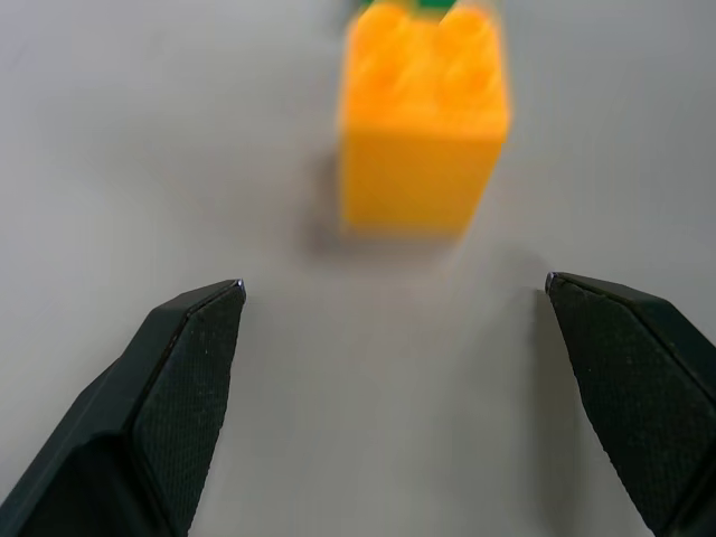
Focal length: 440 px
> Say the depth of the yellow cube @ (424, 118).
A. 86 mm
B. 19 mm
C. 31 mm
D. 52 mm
A
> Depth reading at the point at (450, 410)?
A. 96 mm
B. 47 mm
A
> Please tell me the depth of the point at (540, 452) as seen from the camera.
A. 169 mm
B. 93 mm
B
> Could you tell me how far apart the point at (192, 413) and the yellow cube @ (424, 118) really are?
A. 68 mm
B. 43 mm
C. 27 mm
A
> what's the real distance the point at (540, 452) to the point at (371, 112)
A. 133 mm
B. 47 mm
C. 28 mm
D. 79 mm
D
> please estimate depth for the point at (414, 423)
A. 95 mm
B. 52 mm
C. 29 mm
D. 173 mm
A
